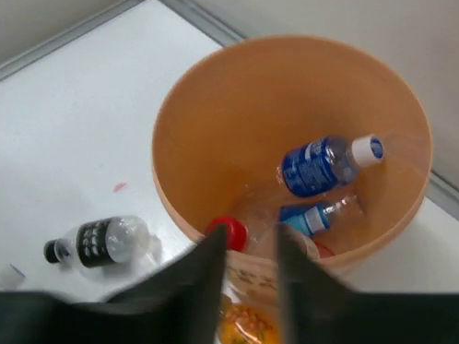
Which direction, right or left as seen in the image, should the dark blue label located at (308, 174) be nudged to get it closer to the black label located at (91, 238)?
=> left
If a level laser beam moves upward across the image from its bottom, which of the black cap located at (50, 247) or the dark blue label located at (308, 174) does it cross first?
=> the black cap
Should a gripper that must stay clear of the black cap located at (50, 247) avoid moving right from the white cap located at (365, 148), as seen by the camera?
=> no
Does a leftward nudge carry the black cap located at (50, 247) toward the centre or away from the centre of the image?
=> away from the centre
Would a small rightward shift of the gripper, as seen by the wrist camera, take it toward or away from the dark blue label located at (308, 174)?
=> toward
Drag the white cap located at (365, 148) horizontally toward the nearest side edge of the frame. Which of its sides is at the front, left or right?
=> right
